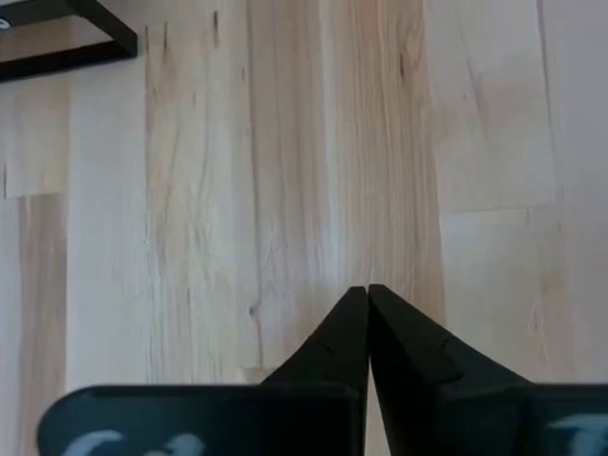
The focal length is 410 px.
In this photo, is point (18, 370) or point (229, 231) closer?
point (229, 231)

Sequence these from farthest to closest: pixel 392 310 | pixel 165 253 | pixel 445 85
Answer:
pixel 165 253, pixel 445 85, pixel 392 310

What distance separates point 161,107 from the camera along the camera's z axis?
20.2 centimetres

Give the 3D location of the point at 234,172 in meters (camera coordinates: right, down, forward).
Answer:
(-0.031, -0.025, 0.188)

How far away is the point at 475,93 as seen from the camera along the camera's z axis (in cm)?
16.3

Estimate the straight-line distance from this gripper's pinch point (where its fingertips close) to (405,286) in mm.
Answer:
59

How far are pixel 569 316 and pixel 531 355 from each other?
0.79 inches

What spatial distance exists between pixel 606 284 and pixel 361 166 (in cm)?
10.2

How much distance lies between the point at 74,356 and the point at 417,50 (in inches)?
8.31

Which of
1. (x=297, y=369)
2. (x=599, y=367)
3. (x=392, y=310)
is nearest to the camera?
(x=297, y=369)

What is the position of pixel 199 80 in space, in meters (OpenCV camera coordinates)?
(-0.049, -0.070, 0.197)

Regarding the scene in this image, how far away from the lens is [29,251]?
0.214 m

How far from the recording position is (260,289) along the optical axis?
17.9cm

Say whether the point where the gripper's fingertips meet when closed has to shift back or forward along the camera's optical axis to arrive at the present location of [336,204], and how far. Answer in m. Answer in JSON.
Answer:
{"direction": "forward", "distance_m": 0.065}

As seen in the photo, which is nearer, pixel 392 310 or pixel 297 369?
pixel 297 369

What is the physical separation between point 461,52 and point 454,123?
0.099 ft

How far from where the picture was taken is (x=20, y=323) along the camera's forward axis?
0.211 metres

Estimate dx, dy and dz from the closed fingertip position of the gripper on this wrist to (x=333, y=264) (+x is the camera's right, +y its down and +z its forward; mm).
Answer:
(-4, -5, 63)

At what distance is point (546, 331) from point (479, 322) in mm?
24

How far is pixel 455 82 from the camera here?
0.165m

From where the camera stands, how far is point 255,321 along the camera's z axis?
0.584ft

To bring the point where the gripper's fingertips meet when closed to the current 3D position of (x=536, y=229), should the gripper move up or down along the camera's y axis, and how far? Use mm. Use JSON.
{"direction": "up", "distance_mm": 20}

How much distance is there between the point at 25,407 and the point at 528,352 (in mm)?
231

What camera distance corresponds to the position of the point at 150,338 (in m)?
0.191

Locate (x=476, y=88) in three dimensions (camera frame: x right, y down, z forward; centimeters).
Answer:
(7.0, -5.7, 16.3)

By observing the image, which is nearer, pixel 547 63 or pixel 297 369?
pixel 297 369

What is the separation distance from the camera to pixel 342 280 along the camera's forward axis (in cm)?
17.0
